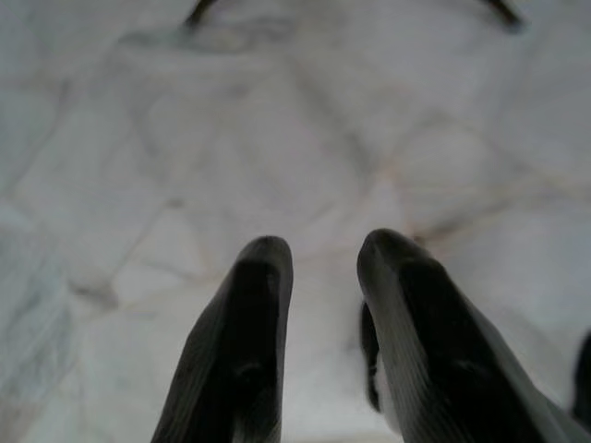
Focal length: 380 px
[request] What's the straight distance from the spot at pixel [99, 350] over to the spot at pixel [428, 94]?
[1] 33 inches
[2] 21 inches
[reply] 1
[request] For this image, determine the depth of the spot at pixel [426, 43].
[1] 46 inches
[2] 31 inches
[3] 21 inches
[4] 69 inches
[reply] 2
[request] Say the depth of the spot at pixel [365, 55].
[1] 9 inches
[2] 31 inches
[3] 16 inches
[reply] 2
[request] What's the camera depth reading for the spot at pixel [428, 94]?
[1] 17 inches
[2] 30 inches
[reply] 2
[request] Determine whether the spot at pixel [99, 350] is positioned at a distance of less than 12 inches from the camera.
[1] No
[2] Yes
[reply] 1
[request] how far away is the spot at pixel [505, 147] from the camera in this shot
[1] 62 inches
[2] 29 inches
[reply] 2
